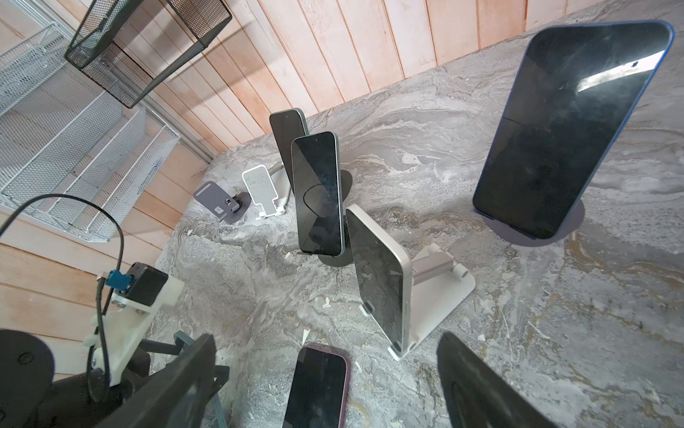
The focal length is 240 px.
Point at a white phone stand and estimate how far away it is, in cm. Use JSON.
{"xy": [267, 183], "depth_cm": 46.6}
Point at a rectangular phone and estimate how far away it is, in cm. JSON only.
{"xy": [317, 402], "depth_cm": 26.5}
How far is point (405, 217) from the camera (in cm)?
33.6
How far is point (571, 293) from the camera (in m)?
0.213
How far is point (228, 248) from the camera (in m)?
0.520
